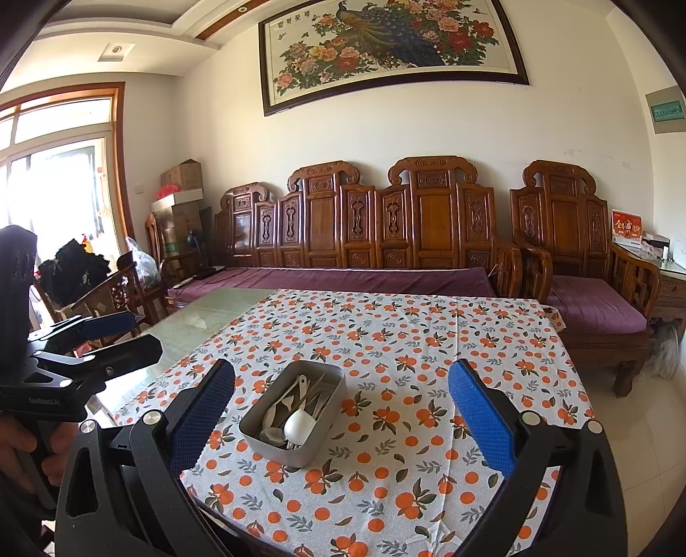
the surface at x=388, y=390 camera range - 0.484 meters
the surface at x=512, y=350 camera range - 0.521 meters
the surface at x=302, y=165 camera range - 1.679 meters
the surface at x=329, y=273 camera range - 1.569 meters
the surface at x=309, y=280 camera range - 1.481 meters
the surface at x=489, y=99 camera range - 1.063 meters
